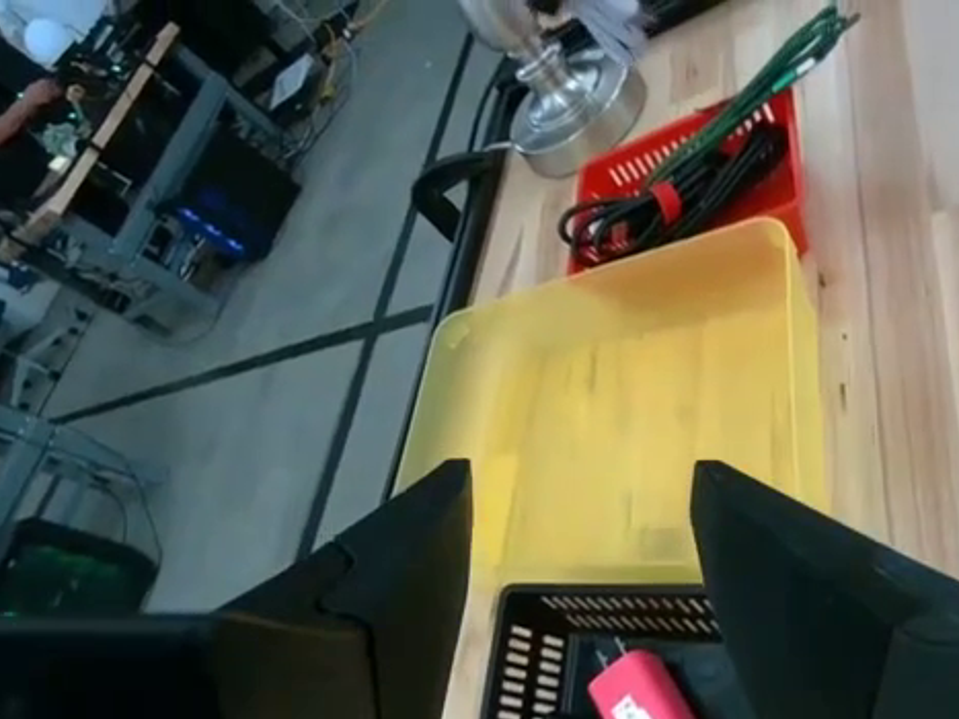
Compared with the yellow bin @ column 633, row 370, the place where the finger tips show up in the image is lower.
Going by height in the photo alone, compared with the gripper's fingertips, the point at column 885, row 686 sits lower.
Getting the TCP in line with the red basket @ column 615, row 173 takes 53 mm right and 29 mm up.
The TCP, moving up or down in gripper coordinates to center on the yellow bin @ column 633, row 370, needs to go 93 mm down.
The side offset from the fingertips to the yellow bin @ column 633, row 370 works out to 60 mm right.
